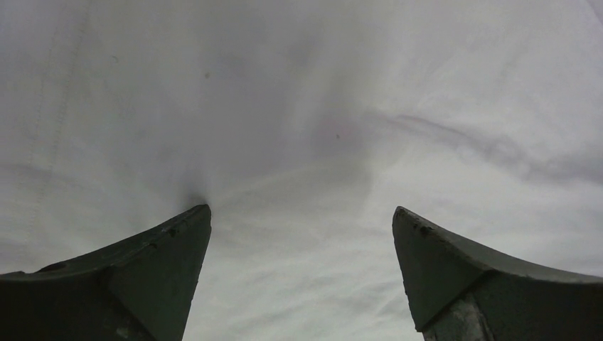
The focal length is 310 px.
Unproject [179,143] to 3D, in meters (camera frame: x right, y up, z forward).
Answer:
(-0.053, 0.012, 0.139)

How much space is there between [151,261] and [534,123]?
8.78 inches

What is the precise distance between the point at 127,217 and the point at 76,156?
3.5cm

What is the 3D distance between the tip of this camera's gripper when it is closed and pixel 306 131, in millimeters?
38

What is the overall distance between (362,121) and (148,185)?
108 mm

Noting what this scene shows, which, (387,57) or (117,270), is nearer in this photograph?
(117,270)

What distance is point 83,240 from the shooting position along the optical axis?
144 millimetres

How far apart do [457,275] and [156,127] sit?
0.13 metres

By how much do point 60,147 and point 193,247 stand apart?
69 millimetres

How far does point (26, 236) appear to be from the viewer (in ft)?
0.45

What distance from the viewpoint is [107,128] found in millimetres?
129

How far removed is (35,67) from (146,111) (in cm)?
3.9

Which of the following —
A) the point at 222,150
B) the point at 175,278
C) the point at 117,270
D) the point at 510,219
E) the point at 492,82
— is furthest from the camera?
the point at 510,219

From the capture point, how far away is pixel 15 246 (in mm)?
137

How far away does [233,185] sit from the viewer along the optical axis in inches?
6.02

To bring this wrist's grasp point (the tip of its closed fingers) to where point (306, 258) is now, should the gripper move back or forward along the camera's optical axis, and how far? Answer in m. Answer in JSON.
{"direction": "forward", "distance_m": 0.031}

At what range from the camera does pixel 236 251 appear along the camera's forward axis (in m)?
0.17

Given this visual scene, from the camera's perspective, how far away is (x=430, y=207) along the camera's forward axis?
0.625 feet

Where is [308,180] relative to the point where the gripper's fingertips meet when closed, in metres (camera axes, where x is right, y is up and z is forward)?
(0.008, 0.013, 0.013)

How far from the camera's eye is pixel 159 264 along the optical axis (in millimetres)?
99

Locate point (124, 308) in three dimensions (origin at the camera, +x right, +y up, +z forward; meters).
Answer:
(-0.046, -0.037, 0.080)

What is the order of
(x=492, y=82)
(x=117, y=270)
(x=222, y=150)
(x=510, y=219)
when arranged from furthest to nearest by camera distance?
(x=510, y=219) → (x=492, y=82) → (x=222, y=150) → (x=117, y=270)

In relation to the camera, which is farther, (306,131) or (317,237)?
(317,237)

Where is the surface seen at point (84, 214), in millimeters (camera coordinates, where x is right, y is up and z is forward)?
(-97, -21, 140)

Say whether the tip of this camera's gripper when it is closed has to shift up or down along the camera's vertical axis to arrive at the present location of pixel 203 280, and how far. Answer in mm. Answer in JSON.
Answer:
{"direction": "down", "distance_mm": 42}

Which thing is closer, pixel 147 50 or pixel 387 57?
pixel 147 50

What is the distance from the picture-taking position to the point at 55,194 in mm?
133
